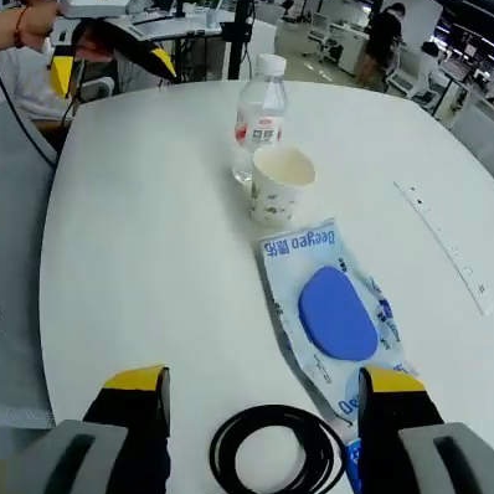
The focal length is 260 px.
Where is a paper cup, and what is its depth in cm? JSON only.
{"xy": [284, 174], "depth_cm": 30.0}
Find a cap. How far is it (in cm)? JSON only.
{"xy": [271, 65], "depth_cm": 22.2}
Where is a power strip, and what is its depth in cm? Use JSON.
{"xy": [477, 288], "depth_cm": 32.1}
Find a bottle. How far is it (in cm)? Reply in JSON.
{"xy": [262, 99], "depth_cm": 25.2}
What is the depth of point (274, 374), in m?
0.225
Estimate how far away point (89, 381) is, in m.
0.188
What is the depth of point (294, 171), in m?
0.292
